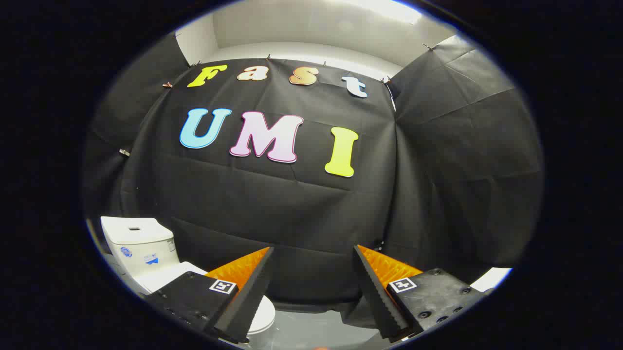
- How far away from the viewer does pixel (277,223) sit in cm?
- Pixel (277,223) lies at roughly 70.7 cm from the camera.
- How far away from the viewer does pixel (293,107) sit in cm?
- Pixel (293,107) lies at roughly 82.5 cm from the camera.
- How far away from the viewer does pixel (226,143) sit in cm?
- Pixel (226,143) lies at roughly 73.3 cm from the camera.
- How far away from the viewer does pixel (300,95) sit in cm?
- Pixel (300,95) lies at roughly 84.8 cm from the camera.
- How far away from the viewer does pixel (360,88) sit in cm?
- Pixel (360,88) lies at roughly 93.2 cm from the camera.
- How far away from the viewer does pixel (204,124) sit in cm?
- Pixel (204,124) lies at roughly 72.8 cm from the camera.
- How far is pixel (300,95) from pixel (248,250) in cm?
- The vector from pixel (300,95) to pixel (248,250) has a length of 103.8 cm.
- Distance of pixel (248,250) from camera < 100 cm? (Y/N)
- Y
